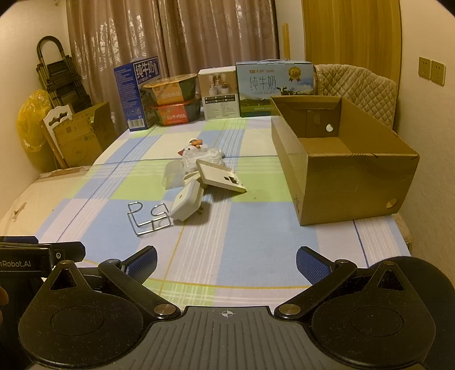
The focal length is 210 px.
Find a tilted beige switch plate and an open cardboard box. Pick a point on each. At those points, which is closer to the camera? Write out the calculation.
Tilted beige switch plate: pixel (220, 179), depth ≈ 41.2 cm
Open cardboard box: pixel (349, 182), depth ≈ 26.8 cm
Depths: 26.8 < 41.2
Closer: open cardboard box
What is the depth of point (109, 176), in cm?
52.7
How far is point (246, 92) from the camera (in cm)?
66.3
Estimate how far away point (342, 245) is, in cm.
28.4
